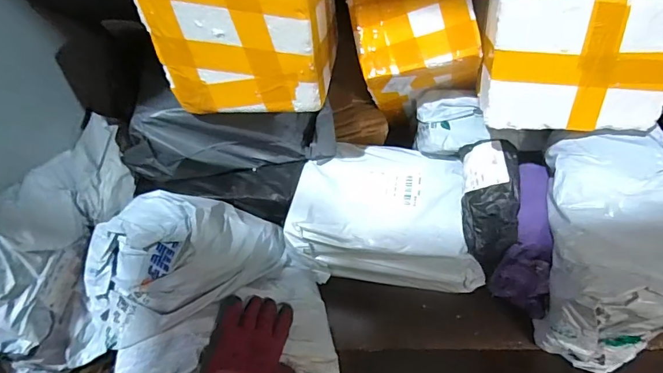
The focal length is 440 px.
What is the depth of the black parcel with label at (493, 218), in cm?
65.7
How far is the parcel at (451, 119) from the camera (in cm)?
71.2
